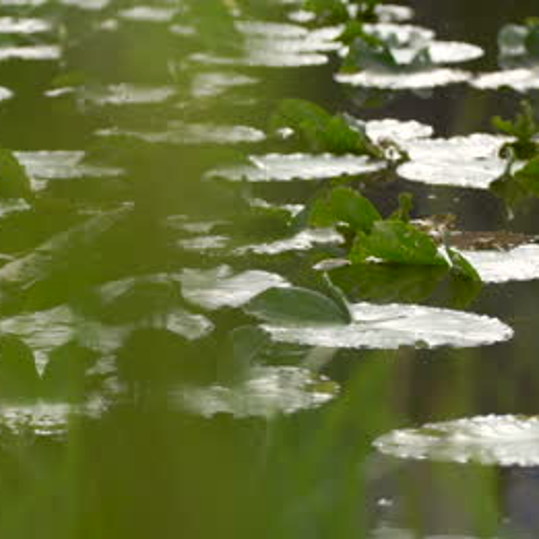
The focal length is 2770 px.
Q1. So which is further, point [174, 172] or the lily pad at [397, 329]?
A1. The lily pad at [397, 329].

Q2. Looking at this photo, would you say point [397, 378] is nearer to the camera than point [170, 93]?
A2. No.

Q3. Depth reading at point [149, 42]?
A3. 1.87 metres.

Q4. Can you measure the lily pad at [397, 329] to point [397, 378]?
A4. 0.18 metres.

Q5. Between point [149, 42] and point [170, 93], how far is it?
A5. 0.06 metres.

